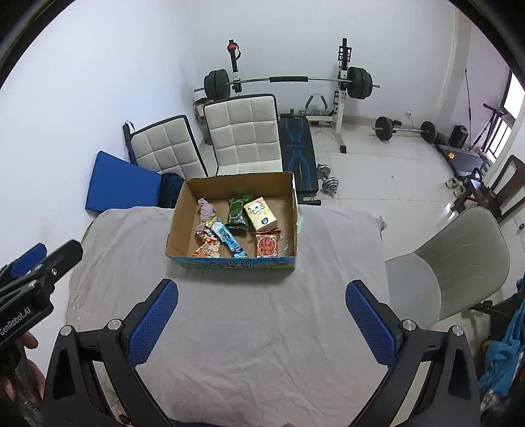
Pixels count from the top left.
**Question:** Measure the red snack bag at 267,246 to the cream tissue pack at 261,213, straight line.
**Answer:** 9.1 cm

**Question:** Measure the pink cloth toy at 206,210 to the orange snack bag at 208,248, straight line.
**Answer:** 11.8 cm

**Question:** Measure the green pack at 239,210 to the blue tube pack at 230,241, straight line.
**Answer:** 9.1 cm

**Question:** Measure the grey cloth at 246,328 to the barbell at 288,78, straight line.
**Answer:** 172.8 cm

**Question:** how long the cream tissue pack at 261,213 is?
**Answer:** 9.9 cm

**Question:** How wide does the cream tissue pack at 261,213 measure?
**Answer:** 6.2 cm

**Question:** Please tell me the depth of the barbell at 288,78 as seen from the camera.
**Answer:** 135.6 cm

